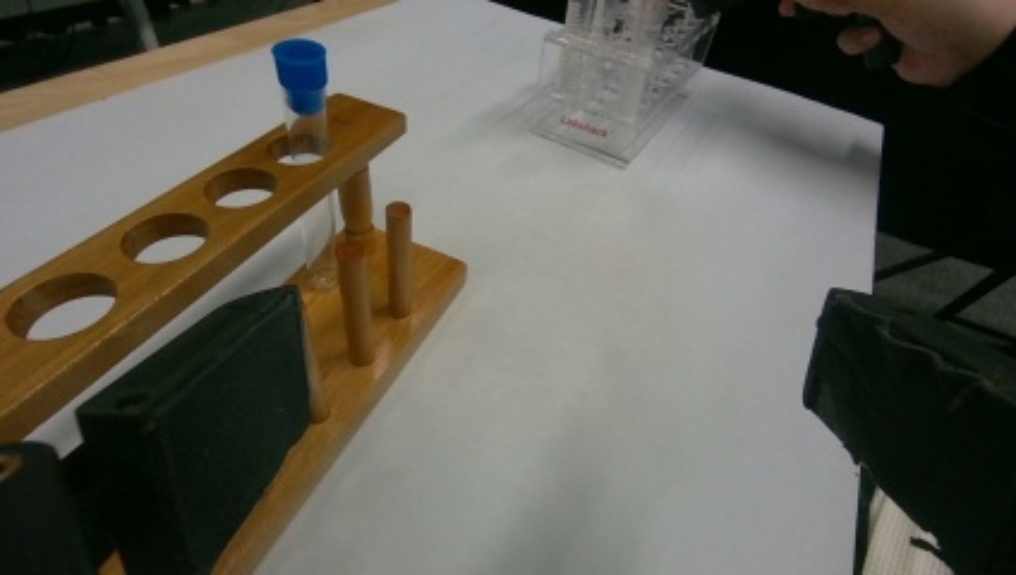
Q: How broad is the blue cap at (300, 65)?
A: 1.4 centimetres wide.
Q: what depth is the blue cap at (300, 65) at
A: Depth: 16.0 centimetres.
Q: wondering how long the blue cap at (300, 65) is
A: around 2.3 centimetres
